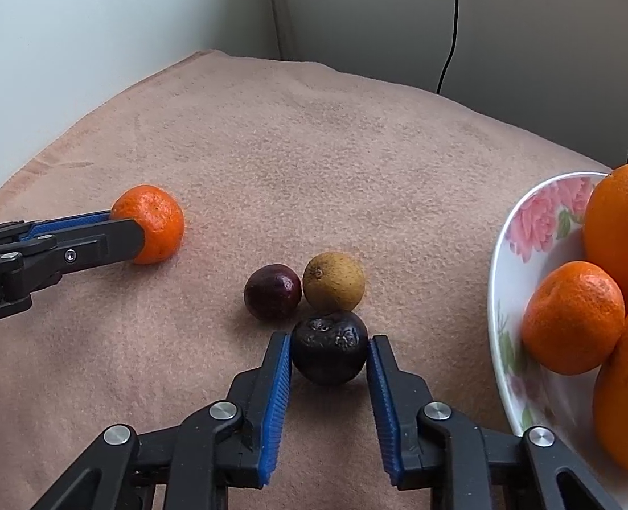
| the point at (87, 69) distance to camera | 10.5 inches |
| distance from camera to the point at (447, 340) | 5.2 inches |
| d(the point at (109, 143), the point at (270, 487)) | 11.5 inches |
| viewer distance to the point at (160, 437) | 2.8 inches |
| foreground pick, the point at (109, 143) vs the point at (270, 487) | The point at (270, 487) |
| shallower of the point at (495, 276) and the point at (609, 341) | The point at (609, 341) |
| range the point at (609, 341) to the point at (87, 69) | 17.0 inches |
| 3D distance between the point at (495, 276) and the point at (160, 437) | 4.5 inches |
